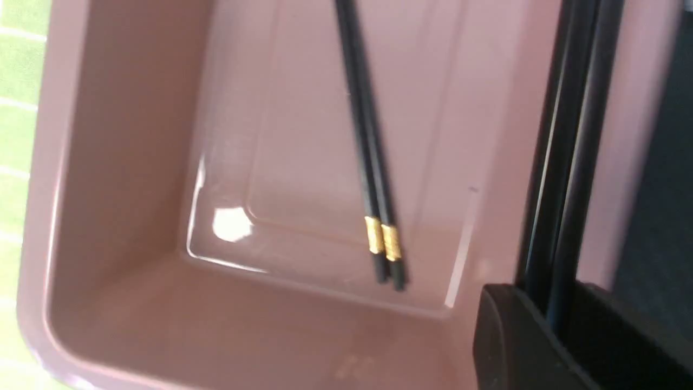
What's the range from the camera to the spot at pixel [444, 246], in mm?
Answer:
285 millimeters
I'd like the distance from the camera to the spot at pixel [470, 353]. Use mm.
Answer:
259 millimeters
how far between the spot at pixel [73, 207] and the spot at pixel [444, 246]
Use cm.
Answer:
19.0 centimeters
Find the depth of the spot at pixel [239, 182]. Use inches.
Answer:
11.3 inches
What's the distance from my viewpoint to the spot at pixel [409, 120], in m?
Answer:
0.280 meters
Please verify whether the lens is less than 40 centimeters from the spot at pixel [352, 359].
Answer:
yes
